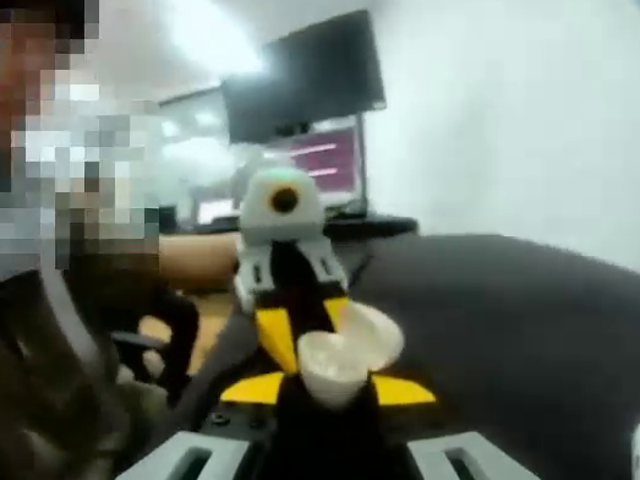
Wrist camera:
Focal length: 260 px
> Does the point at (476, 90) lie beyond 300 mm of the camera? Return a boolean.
true
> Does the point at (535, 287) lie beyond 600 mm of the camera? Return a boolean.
false
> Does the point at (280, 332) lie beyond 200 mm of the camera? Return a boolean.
false
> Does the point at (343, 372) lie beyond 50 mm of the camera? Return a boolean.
true
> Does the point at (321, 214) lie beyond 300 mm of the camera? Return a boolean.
false
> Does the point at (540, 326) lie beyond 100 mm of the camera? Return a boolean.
true
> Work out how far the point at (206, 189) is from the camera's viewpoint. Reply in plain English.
From the look of it, the point at (206, 189) is 2402 mm from the camera.
